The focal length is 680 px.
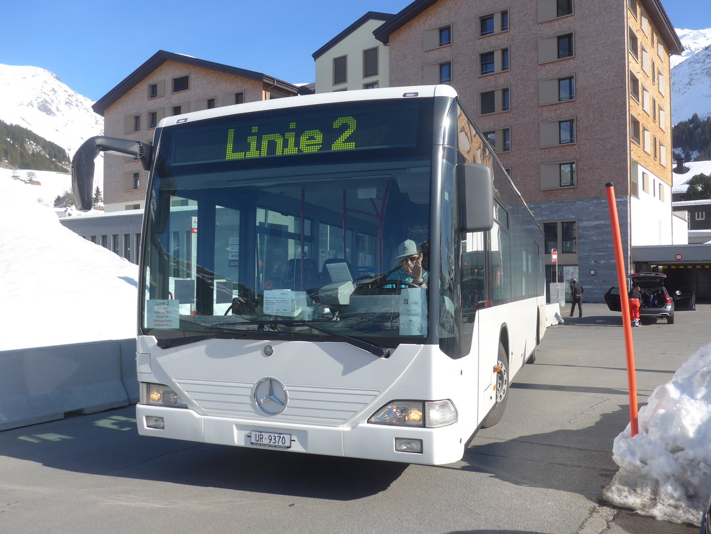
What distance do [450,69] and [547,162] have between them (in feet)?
30.6

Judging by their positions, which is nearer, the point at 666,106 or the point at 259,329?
the point at 259,329

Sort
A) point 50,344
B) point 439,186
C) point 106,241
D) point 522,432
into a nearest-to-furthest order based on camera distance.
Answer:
point 439,186 < point 522,432 < point 50,344 < point 106,241

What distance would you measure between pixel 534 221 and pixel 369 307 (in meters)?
9.22

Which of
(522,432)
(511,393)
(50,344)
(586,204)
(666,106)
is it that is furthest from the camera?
(666,106)

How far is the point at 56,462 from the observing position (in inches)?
240

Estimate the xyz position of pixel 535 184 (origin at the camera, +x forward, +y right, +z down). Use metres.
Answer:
(41.00, 10.88, -4.97)

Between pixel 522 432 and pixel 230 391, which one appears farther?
pixel 522 432

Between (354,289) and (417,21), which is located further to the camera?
(417,21)

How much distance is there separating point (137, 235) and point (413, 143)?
2560 centimetres

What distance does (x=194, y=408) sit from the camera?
16.8 ft

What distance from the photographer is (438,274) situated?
463 cm

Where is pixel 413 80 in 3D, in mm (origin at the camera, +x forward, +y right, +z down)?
(45750, 3902, -12546)

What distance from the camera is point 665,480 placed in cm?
456

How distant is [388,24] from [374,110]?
43.4 meters

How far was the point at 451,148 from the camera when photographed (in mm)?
4891

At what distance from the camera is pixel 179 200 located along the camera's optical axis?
5.38m

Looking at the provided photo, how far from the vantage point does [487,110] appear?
140 ft

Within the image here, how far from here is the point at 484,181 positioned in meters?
4.73

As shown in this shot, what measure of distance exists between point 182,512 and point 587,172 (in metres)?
38.3

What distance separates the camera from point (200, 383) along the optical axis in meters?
5.08

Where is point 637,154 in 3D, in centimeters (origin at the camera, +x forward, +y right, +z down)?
(4016, 1674, -666)

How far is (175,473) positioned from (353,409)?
76.4 inches
